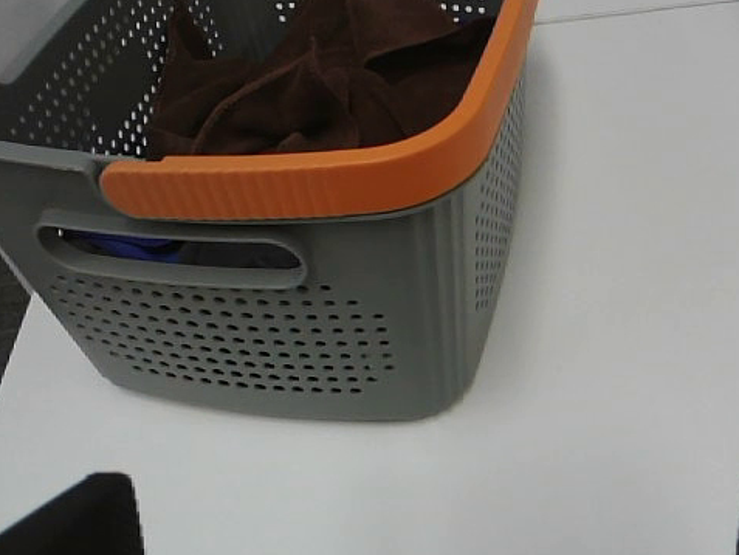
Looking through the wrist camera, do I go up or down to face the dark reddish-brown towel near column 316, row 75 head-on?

Up

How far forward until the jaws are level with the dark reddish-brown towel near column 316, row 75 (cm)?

35.5 cm

